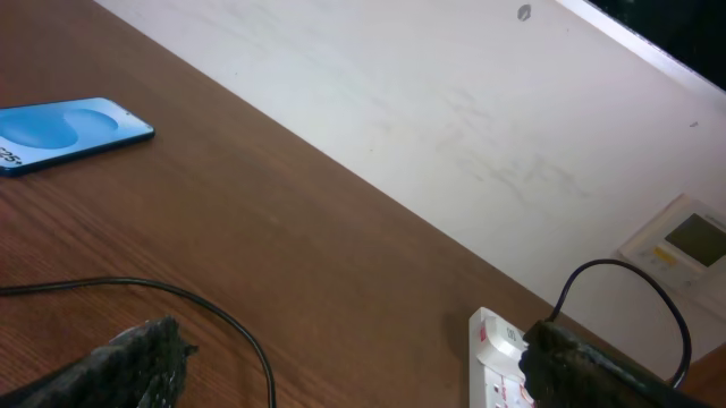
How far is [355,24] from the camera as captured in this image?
1.826ft

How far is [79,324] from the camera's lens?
0.23 meters

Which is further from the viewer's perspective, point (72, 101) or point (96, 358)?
point (72, 101)

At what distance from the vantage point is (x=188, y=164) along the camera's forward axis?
41.4cm

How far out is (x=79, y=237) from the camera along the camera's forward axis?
0.899ft

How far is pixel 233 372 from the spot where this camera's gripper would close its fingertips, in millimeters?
201

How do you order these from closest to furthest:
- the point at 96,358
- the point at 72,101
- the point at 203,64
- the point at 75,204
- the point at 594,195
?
the point at 96,358 → the point at 75,204 → the point at 72,101 → the point at 594,195 → the point at 203,64

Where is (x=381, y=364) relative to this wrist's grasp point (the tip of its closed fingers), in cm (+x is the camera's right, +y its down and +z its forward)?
(2.0, 11.2, 23.8)

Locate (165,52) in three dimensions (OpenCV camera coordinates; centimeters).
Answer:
(-33.3, -25.7, 62.4)

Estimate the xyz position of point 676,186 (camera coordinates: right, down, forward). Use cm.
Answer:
(46.3, -2.4, 53.2)

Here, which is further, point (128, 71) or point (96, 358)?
point (128, 71)

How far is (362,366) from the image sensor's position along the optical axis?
319 mm

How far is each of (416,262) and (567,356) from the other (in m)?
0.44

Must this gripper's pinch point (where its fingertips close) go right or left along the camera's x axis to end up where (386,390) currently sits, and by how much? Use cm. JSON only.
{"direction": "right", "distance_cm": 2.3}

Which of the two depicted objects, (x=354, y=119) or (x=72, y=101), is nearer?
(x=72, y=101)

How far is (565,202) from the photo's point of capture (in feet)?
1.89

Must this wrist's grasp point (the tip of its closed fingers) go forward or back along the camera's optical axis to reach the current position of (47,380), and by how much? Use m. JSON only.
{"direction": "back", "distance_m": 0.033}

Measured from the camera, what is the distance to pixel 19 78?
0.38 metres

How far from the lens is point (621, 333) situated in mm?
639

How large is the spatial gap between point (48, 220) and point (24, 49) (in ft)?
0.96

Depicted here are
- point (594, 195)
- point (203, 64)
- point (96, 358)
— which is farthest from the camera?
point (203, 64)

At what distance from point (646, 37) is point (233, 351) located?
2.019 ft

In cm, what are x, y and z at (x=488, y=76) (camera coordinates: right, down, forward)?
(18.8, -18.5, 53.8)

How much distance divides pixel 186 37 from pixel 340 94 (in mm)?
289

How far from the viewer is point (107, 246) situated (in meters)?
0.28

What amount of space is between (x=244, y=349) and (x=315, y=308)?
0.279 ft

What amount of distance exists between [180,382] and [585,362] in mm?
96
